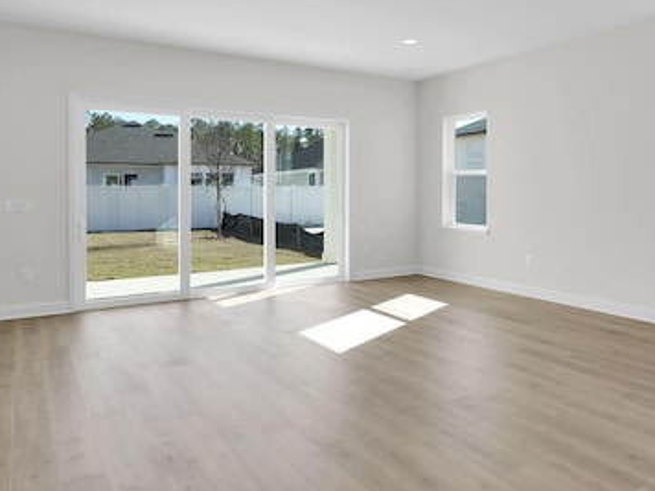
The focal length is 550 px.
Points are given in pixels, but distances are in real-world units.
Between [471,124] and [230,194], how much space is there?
3.16 metres

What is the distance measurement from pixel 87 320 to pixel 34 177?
4.77 feet

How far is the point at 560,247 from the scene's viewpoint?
568 cm

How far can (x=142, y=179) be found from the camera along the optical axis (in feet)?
19.1

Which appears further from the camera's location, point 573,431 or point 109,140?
point 109,140

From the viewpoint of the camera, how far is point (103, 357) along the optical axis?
416 centimetres

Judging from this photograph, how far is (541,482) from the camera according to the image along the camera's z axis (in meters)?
2.31

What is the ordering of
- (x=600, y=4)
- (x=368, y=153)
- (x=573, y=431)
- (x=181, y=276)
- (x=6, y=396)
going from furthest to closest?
(x=368, y=153)
(x=181, y=276)
(x=600, y=4)
(x=6, y=396)
(x=573, y=431)

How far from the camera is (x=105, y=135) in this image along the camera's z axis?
18.5ft

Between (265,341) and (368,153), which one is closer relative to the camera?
(265,341)

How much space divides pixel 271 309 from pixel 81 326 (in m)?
1.69

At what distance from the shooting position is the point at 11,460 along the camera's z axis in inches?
105

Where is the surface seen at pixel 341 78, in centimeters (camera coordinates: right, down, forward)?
(19, -219, 695)

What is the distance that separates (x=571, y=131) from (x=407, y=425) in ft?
12.9

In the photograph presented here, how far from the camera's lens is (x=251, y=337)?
181 inches

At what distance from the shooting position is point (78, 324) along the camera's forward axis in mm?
5144

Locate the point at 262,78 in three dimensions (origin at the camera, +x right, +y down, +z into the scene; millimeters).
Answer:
(-765, -1997, 6397)

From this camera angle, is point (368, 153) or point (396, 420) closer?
point (396, 420)

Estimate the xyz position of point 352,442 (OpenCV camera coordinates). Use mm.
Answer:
(127, 932, 2733)

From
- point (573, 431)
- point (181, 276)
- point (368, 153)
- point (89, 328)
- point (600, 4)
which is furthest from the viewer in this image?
point (368, 153)

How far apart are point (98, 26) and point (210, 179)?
1.90 meters

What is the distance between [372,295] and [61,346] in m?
3.16

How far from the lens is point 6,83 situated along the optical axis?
5.16 m
